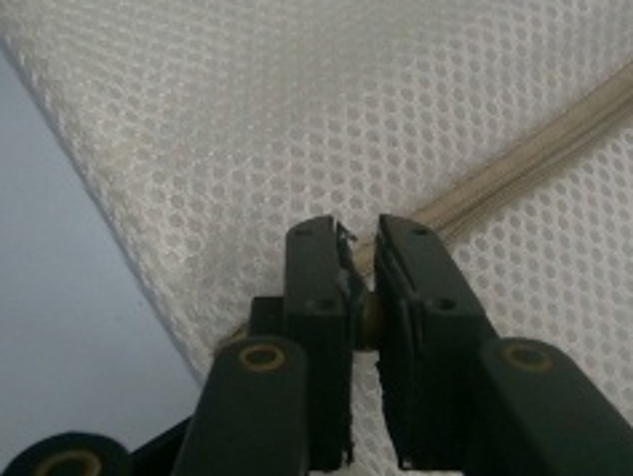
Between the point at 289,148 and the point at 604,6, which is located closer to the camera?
the point at 289,148

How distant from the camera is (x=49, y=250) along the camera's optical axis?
0.121 meters

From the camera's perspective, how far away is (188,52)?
0.118 metres

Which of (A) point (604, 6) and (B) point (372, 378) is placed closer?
(B) point (372, 378)

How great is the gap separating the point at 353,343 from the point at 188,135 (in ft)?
0.164

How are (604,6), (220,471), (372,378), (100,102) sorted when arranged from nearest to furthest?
(220,471)
(372,378)
(100,102)
(604,6)

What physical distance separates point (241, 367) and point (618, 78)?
0.400ft

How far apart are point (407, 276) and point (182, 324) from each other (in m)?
0.045

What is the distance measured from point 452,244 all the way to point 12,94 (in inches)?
4.06

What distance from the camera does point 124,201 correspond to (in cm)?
11.3

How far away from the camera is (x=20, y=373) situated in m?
0.113

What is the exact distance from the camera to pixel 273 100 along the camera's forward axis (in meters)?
0.111

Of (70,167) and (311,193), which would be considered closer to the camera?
(311,193)

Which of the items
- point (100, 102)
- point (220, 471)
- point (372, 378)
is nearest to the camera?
point (220, 471)

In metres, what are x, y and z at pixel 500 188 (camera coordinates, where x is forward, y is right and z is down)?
(0.110, 0.035, -0.009)

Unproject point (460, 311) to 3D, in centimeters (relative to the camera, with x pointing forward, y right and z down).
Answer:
(7.2, 1.8, 0.9)

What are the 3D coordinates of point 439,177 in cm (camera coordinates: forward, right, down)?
(10.8, 2.3, -1.1)

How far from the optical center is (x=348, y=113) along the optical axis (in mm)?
110

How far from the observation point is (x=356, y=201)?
0.103 m

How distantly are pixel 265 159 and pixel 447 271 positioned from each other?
0.040m

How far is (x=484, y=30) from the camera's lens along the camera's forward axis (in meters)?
0.137

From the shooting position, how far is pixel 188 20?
0.130 m

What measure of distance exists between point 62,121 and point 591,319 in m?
0.114
